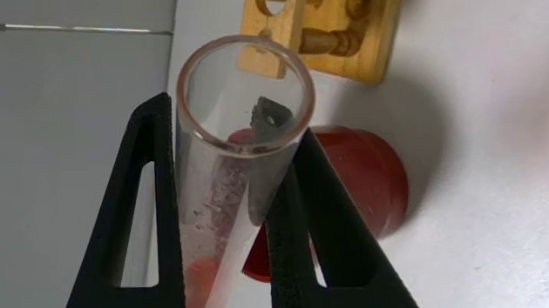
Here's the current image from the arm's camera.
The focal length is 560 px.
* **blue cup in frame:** No.
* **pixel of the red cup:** (368, 173)
